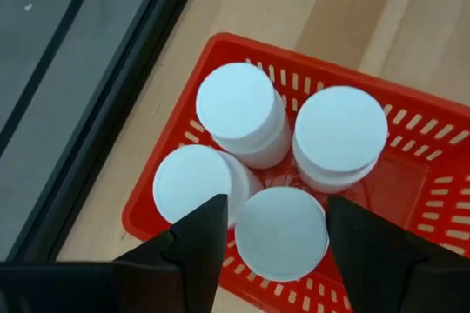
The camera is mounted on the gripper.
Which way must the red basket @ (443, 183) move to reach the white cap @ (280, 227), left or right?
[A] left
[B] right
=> [A]
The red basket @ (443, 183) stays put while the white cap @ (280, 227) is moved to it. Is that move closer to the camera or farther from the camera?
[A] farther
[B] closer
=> [A]
